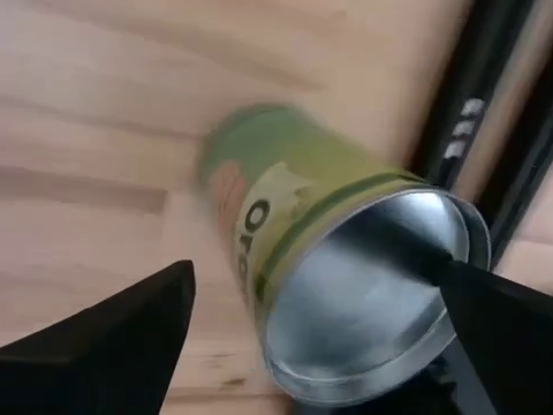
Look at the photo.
Are my fingertips within 5 centimetres of the can? (Y/N) Y
